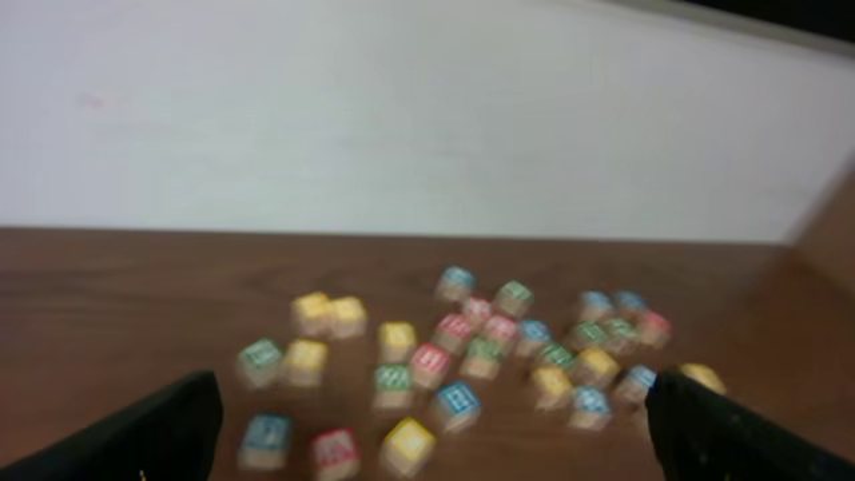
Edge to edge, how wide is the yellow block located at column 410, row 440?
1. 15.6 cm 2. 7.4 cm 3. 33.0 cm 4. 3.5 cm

4.

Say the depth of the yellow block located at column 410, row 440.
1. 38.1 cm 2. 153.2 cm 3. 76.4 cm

1.

